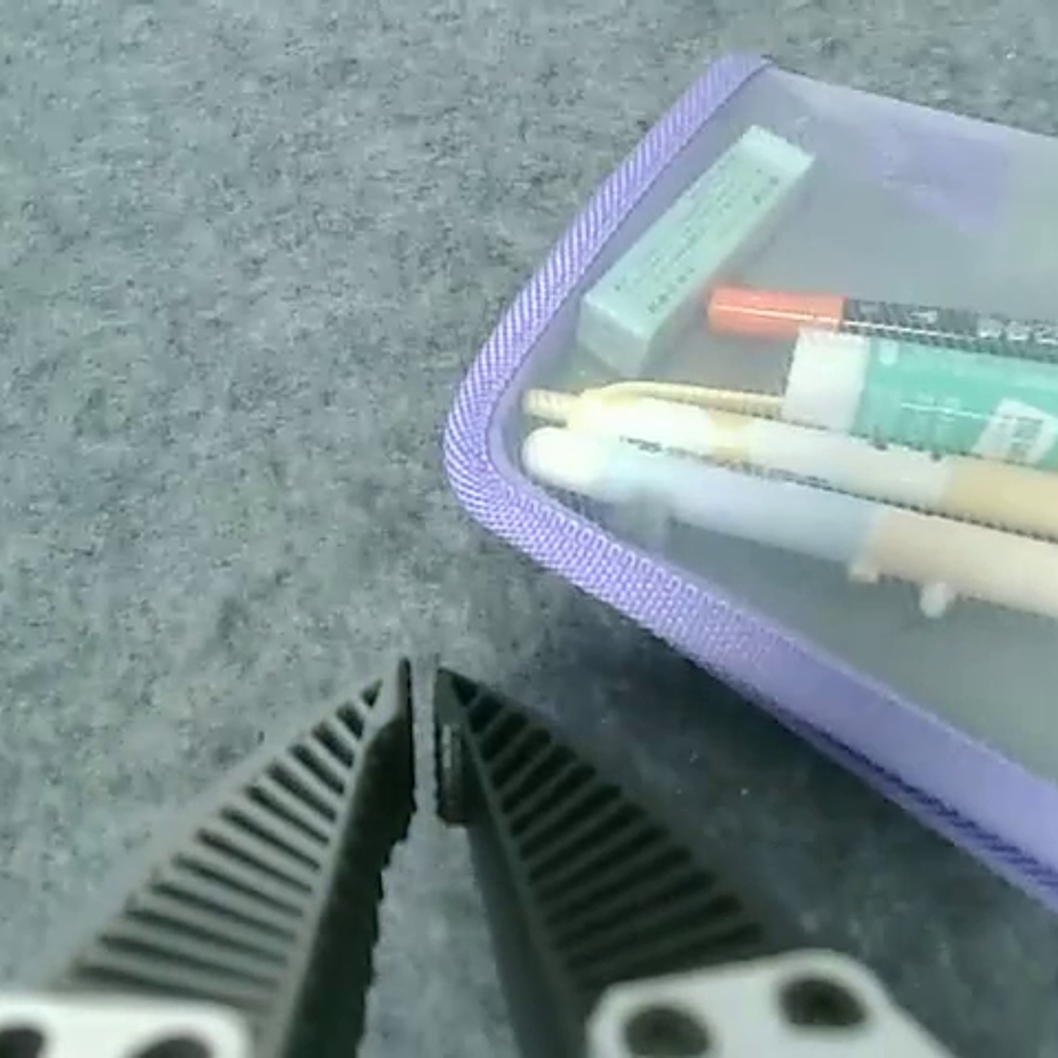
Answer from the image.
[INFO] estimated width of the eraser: 1.8 centimeters
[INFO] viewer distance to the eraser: 21.6 centimeters
